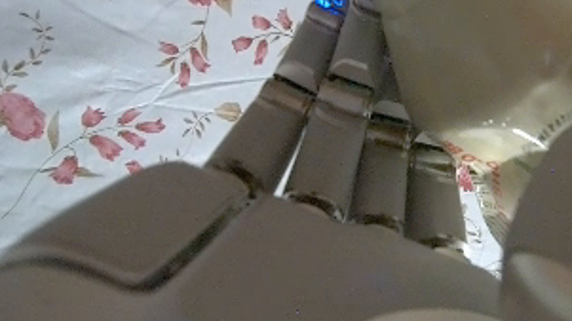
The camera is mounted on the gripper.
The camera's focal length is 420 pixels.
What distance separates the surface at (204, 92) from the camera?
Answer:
19.0 inches from the camera.
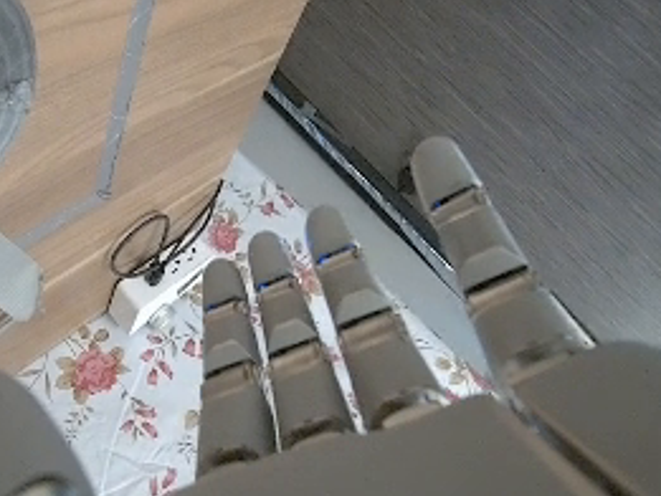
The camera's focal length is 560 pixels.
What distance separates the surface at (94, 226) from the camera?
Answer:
19.4 inches from the camera.
